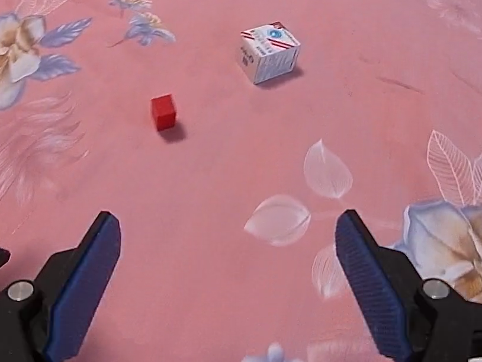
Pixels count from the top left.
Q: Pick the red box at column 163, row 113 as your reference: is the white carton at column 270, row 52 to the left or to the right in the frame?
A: right
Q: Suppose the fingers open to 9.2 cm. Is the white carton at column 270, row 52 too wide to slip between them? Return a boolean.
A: false
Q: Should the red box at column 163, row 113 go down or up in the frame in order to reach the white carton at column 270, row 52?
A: up
